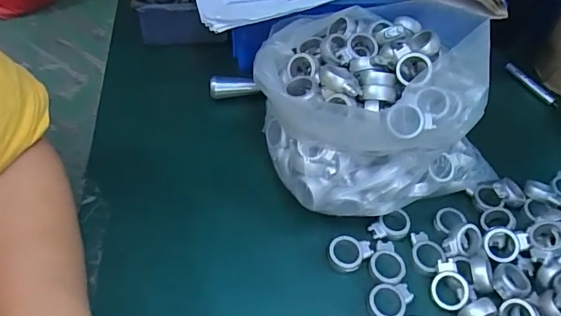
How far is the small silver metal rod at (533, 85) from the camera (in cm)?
50.4
